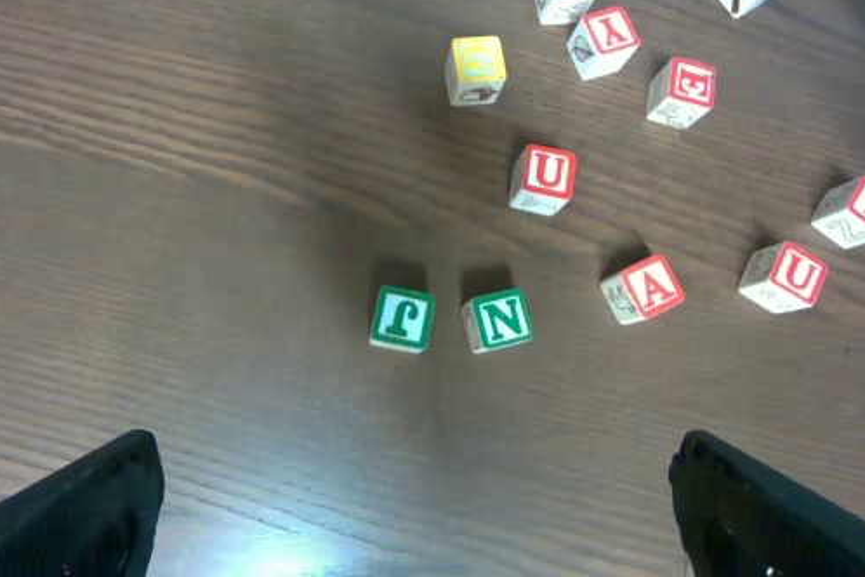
The yellow-faced cube located at (475, 70): offset from the fingertips, in the hand frame? A rough figure will do.

Right by 38 millimeters, then up by 28 millimeters, then forward by 288 millimeters

On which side, left or right, of the fingers is the block located at (862, 205)?

Right

How far ahead of the fingertips, along the approach axis, is the block located at (862, 205)? A rough figure will do.

255 millimeters

